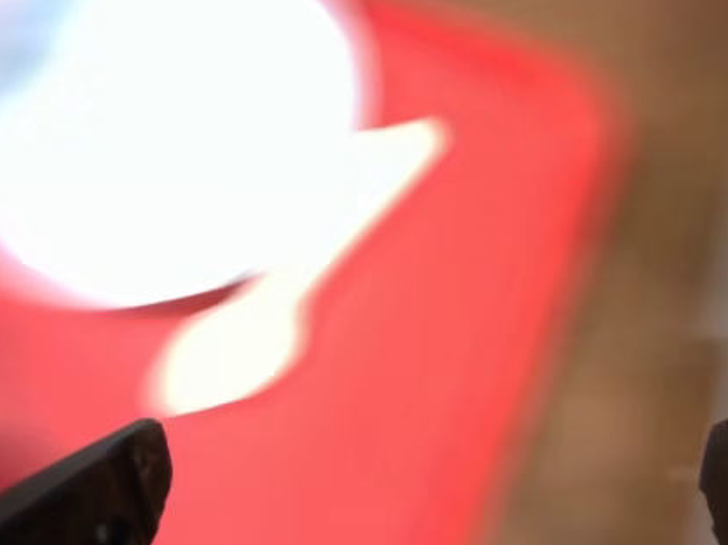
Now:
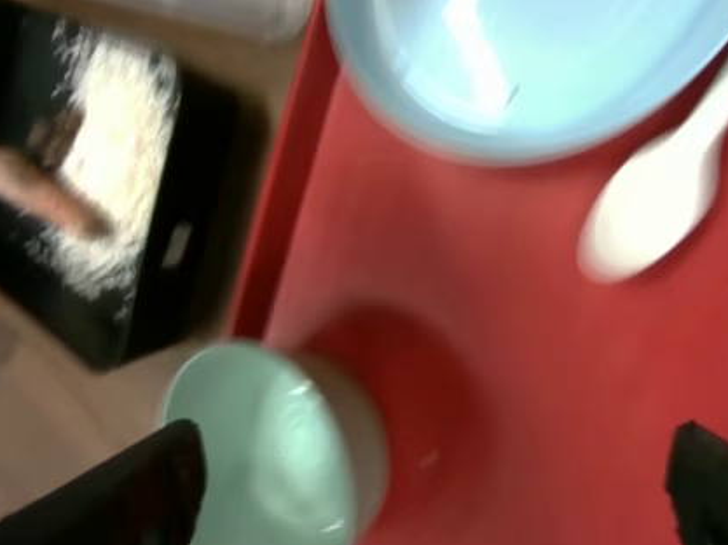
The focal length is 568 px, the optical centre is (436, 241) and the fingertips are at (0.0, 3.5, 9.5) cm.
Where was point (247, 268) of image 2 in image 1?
out of view
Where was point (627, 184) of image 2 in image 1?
[215, 328]
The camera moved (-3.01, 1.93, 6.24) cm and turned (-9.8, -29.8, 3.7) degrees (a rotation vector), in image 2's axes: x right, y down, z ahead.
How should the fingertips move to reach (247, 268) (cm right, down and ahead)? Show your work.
In image 1: out of view, so can't triangulate
Estimated depth ≈ 29.0 cm
Right of the camera = (x - centre x) · depth / focal length = (247 - 436) · 29.0 / 568 = -9.6 cm
Down from the camera = (y - centre y) · depth / focal length = (268 - 241) · 29.0 / 568 = 1.4 cm
From the fingertips = (right, down, depth) - fingertips = (-9.6, 1.4, 29.0) - (0.0, 3.5, 9.5) = (-9.6, -2.1, 19.5) cm
Would closing now pinch that exact spot? no
